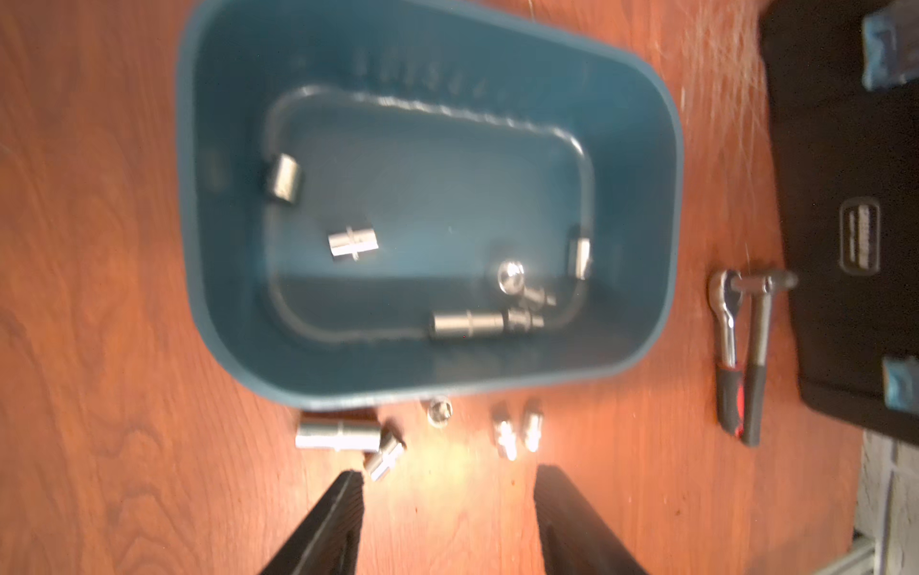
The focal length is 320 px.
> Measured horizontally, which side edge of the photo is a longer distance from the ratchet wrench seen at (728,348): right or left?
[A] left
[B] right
A
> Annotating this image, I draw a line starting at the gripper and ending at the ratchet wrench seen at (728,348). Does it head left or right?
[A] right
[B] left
A
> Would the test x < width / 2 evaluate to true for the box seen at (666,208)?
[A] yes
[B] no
B
